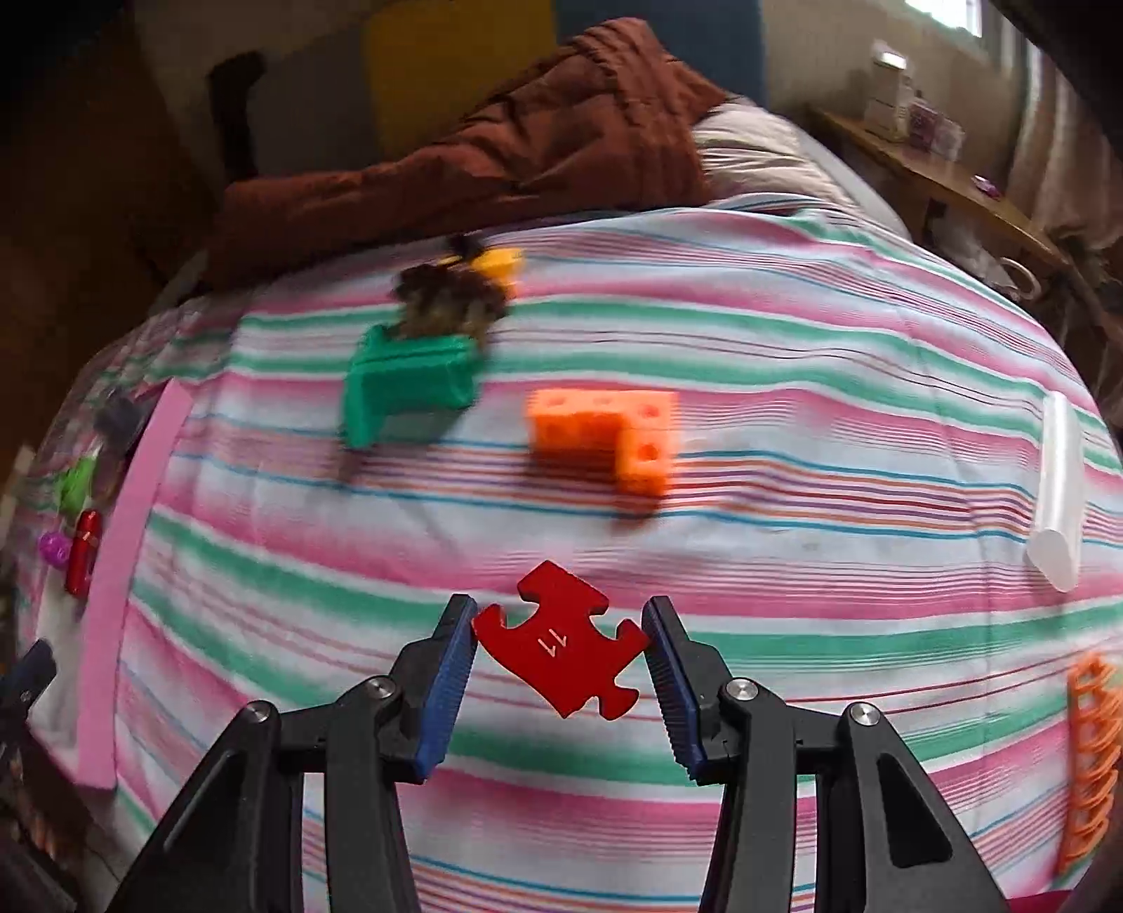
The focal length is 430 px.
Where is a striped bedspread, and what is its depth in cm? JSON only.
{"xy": [840, 531], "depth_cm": 15.6}
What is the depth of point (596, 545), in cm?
16.7
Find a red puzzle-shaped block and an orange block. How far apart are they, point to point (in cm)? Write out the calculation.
Red puzzle-shaped block: pixel (555, 651), depth ≈ 10.6 cm
Orange block: pixel (570, 423), depth ≈ 17.7 cm
Offset across the image ≈ 6.9 cm
Depth offset = 17.7 - 10.6 = 7.1 cm
Straight-line distance = √(offset across the image² + depth offset²) = √(6.9² + 7.1²) = 9.9 cm
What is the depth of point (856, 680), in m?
0.125
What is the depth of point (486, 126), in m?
0.283
